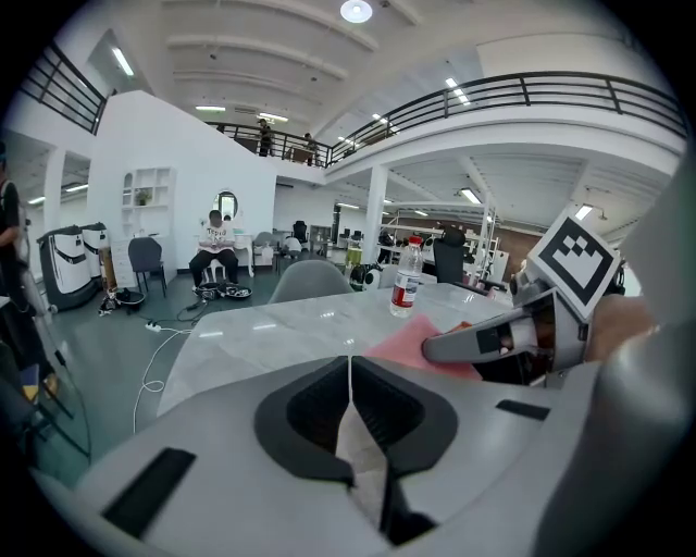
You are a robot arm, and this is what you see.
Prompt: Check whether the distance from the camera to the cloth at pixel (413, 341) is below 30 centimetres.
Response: Yep.

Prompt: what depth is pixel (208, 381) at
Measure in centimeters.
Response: ~17.4 centimetres.

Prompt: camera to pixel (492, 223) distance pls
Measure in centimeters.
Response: ~192.1 centimetres.

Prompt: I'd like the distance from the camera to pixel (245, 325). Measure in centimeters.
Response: ~32.1 centimetres.

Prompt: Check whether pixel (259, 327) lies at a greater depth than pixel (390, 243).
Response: Nope.

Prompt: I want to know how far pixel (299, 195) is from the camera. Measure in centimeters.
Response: ~462.8 centimetres.

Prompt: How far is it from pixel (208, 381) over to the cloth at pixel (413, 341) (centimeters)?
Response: ~29.1 centimetres.

